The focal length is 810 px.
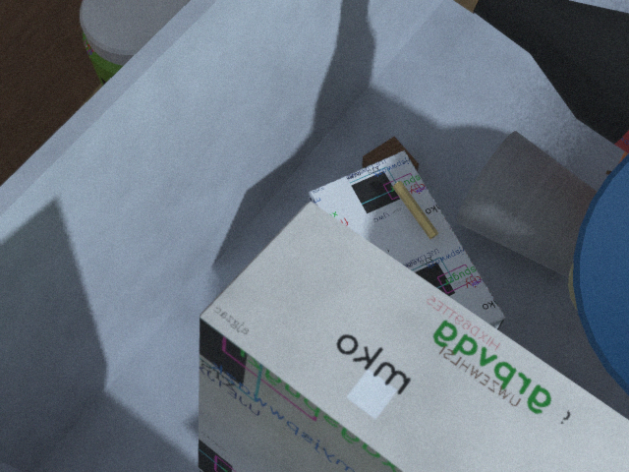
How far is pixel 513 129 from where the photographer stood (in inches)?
23.07

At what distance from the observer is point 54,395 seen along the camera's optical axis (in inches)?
18.01

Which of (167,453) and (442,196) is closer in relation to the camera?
(167,453)

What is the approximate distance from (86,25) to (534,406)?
0.363m

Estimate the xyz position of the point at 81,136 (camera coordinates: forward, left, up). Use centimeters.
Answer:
(33.8, 9.7, 4.1)

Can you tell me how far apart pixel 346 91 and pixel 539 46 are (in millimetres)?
184

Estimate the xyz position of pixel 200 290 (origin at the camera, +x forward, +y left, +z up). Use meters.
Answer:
(0.541, 0.075, -0.036)

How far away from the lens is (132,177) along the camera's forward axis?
0.392 m

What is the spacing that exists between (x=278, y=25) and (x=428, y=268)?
15.7 centimetres

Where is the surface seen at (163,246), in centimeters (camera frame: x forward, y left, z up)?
(46.6, 8.6, -0.6)

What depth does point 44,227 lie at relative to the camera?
0.354m

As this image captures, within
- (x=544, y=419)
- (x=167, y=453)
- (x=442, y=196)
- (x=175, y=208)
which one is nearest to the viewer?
(x=544, y=419)

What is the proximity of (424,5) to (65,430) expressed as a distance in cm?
38.8

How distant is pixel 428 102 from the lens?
59.7 cm

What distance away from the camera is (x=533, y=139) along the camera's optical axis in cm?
58.2

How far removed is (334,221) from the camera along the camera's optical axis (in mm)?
269

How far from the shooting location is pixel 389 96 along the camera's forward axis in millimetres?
600

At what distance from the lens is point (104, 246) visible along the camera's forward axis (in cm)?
40.8

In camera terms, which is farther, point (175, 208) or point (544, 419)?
point (175, 208)

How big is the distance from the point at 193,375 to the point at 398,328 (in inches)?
11.48

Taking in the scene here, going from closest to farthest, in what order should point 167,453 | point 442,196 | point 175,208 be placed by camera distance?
point 175,208 < point 167,453 < point 442,196

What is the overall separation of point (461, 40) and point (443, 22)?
0.022m

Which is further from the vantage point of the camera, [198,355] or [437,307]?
[198,355]
